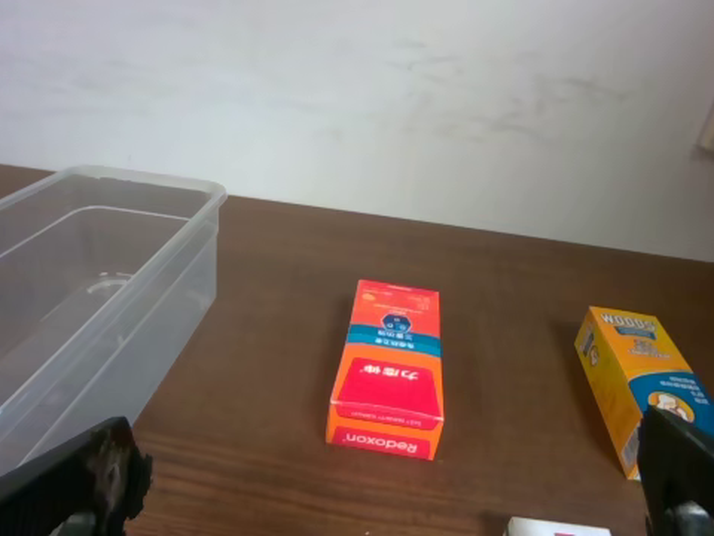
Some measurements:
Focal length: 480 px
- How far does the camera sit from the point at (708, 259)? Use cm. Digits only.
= 61.4
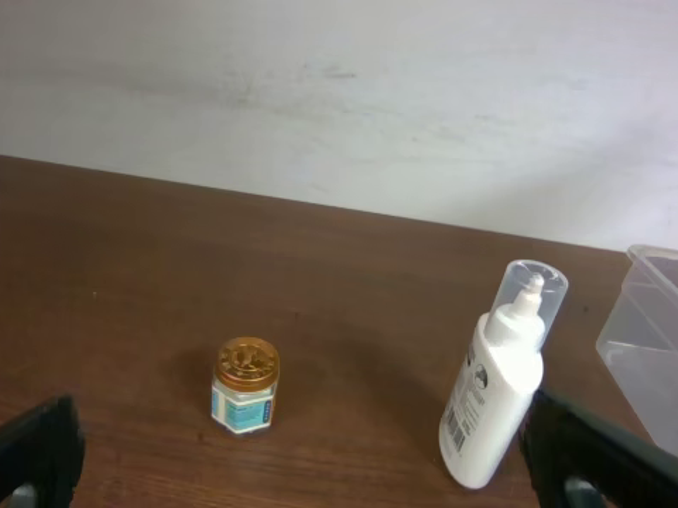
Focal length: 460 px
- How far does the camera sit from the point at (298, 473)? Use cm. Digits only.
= 27.2
